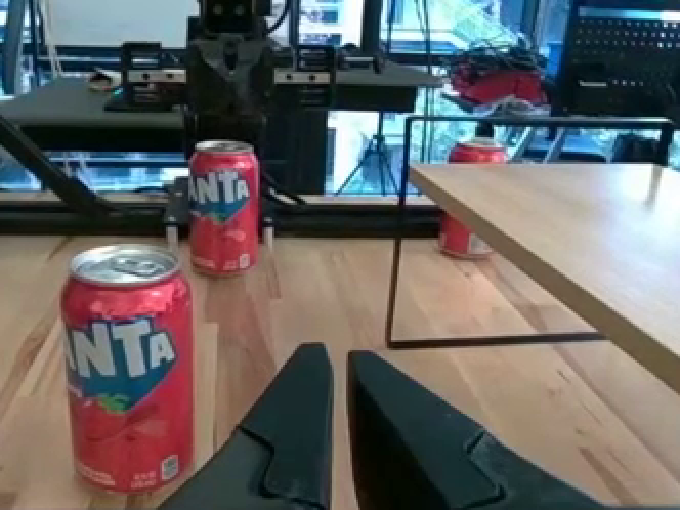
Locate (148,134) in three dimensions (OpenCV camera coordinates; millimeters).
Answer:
(-337, -212, 1146)

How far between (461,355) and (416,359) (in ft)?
0.120

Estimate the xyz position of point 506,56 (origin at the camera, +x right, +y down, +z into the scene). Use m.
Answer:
(0.503, -0.603, 2.060)

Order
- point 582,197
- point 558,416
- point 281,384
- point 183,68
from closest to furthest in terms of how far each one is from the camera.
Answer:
point 281,384 < point 582,197 < point 558,416 < point 183,68

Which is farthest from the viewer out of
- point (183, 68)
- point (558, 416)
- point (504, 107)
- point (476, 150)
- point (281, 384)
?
point (504, 107)

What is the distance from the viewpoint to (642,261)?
30.4cm

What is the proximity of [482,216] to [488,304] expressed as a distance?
0.273 m

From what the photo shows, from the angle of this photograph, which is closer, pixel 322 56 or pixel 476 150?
pixel 322 56

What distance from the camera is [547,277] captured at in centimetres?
29.4

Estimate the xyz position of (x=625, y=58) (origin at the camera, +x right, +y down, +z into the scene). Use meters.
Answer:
(0.737, -0.510, 1.778)

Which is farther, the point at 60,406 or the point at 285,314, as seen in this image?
the point at 285,314

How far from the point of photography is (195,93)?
0.547 m

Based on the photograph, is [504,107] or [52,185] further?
[504,107]

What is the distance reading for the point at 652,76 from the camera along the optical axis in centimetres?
179.5

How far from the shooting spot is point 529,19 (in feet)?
9.473

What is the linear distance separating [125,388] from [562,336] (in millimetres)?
377

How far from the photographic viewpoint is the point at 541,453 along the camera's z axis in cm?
41.1

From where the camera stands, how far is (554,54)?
189.0 centimetres

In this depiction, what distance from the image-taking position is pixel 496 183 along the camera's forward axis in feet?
1.412

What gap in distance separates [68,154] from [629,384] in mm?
1012

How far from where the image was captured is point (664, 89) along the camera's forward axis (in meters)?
1.810

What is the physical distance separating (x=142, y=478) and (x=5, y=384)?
0.159 m

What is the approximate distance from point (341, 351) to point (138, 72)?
28.9cm
